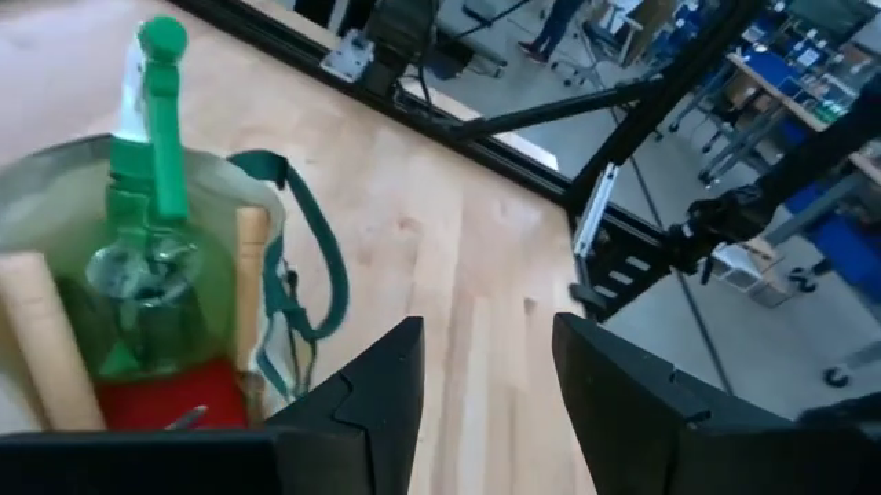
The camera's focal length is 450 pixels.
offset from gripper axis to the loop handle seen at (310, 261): left by 13.5 centimetres / down by 9.5 centimetres
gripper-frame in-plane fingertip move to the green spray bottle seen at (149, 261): left by 15.5 centimetres / down by 2.3 centimetres
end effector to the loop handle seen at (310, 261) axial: 28.9 centimetres
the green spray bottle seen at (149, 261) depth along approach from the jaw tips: 10.4 centimetres
